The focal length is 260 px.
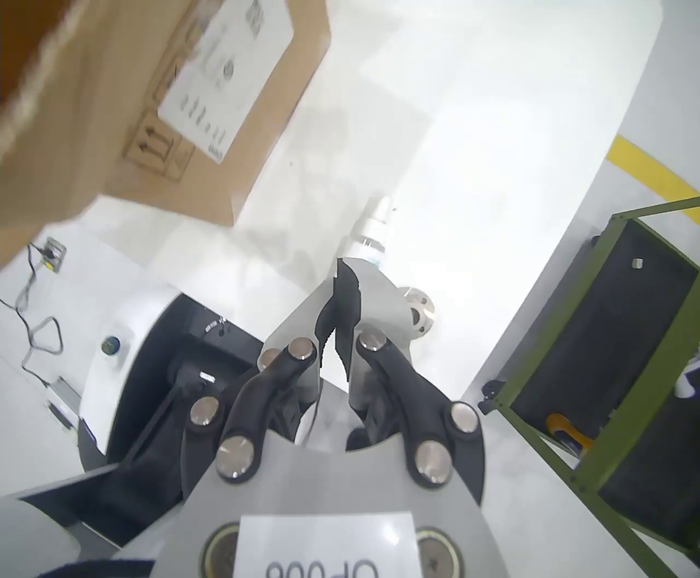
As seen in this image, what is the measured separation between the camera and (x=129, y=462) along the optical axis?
0.598 meters

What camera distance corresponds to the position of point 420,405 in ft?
0.224

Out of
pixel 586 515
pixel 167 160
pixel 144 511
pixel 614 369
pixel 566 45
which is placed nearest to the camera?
pixel 167 160

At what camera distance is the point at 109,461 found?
62.4cm

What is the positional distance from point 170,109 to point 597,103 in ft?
1.335

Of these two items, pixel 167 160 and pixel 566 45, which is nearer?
pixel 167 160

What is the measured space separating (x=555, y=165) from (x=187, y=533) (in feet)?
1.238

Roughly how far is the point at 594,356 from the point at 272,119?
106.6 centimetres

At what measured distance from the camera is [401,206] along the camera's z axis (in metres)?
0.281

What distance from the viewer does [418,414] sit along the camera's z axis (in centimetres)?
6.6

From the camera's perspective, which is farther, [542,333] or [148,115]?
[542,333]

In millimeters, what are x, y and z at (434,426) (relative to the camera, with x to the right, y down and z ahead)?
(24, 37, 64)

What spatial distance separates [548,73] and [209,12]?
13.05 inches

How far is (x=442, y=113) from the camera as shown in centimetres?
27.1

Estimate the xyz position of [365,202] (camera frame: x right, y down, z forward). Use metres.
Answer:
(0.027, -0.082, 0.284)

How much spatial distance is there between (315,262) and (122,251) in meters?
0.242

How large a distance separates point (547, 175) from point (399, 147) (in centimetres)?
16.1

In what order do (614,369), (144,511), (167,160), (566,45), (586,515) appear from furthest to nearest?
(586,515)
(614,369)
(144,511)
(566,45)
(167,160)

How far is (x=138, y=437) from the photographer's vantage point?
2.165ft

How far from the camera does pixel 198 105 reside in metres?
0.170

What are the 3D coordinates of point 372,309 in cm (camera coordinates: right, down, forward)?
(1.2, 1.2, 9.9)

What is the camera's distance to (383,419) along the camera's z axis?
80 millimetres

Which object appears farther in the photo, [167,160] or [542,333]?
[542,333]
